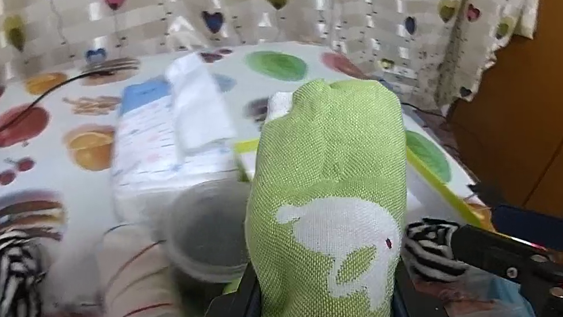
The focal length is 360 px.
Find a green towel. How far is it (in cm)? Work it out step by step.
Location: (328, 195)
Endpoints: (246, 220), (401, 231)
Span in pixels = √((401 - 246)² + (231 - 220)²) = 155 px
Actual span ≈ 4.8 cm
Distance = focal length × actual span / span in pixels = 360 × 4.8 / 155 = 11.1 cm
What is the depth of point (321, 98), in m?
0.130
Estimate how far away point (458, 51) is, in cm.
92.0
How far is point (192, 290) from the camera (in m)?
0.206
